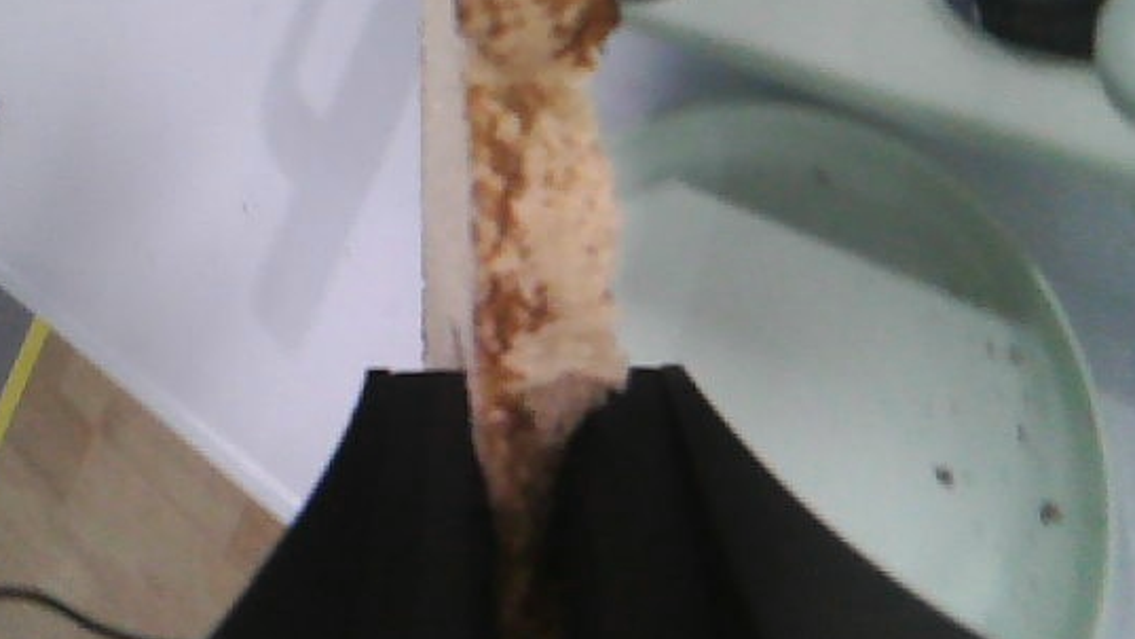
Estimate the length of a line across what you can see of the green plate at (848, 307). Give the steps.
True size ≈ 16.7 cm
Opposite edges: (631, 135), (1108, 534)
Apparent size = sqrt((1108 - 631)^2 + (534 - 135)^2) = 622 px
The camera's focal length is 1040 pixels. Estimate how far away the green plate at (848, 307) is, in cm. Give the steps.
Depth = focal length * true size / apparent size = 1040 * 16.7 / 622 = 27.9 cm
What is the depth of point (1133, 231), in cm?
25.5
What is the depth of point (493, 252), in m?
0.09
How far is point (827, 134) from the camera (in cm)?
28.1
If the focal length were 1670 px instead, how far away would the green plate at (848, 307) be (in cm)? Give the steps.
Depth = focal length * true size / apparent size = 1670 * 16.7 / 622 = 44.8 cm
